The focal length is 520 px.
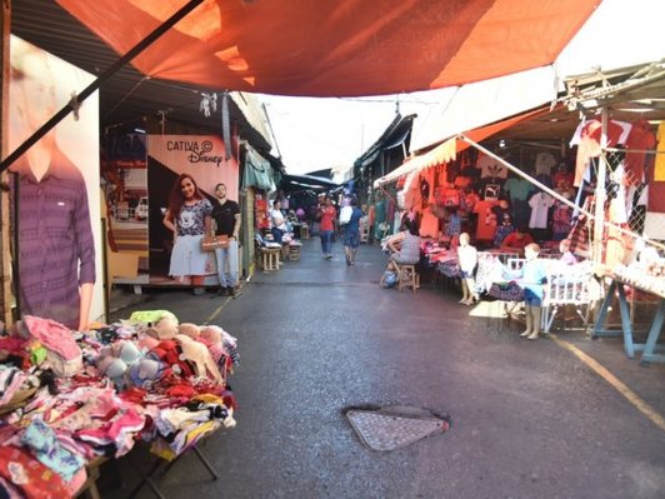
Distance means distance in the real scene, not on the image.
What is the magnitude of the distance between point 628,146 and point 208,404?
707 centimetres

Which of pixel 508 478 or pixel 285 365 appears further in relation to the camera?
pixel 285 365

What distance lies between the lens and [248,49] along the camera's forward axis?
12.3ft

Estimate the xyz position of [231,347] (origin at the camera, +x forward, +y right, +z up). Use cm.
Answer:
(470, -91, -88)

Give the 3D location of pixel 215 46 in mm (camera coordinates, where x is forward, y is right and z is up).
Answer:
(3704, -830, 1439)

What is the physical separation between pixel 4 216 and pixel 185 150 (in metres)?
7.62

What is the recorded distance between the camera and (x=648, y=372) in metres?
5.93

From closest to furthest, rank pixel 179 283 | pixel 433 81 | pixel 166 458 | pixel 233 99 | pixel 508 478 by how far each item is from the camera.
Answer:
pixel 166 458 < pixel 508 478 < pixel 433 81 < pixel 233 99 < pixel 179 283

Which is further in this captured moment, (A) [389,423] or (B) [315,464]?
(A) [389,423]

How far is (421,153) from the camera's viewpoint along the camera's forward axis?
42.8ft

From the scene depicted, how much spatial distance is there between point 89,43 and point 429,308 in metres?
6.90

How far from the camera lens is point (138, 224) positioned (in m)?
10.8

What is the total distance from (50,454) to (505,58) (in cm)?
398

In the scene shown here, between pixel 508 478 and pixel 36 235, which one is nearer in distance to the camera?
pixel 508 478

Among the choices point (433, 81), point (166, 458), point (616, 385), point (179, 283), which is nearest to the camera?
point (166, 458)

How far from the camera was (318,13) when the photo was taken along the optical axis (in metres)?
3.30

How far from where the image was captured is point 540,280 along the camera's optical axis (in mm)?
7490

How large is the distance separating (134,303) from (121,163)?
288cm

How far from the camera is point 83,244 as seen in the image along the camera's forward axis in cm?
536

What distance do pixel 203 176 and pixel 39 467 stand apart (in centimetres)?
896

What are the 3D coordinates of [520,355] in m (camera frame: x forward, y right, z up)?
(6.59, 2.39, -1.35)

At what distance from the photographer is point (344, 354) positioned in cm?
658

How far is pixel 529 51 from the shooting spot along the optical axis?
395cm
